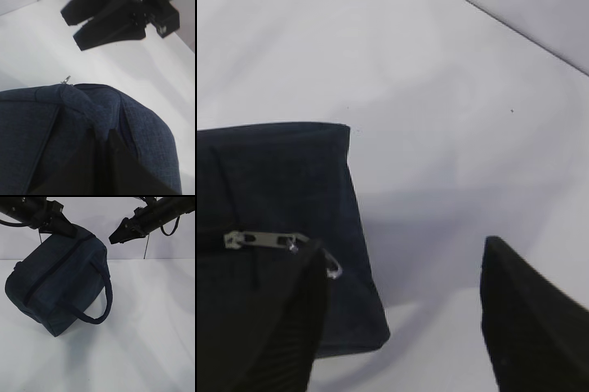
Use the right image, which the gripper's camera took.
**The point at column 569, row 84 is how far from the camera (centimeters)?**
32.3 cm

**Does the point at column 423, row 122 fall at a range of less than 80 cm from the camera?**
yes

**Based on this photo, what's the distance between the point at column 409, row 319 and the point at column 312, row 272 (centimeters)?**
22.0 cm

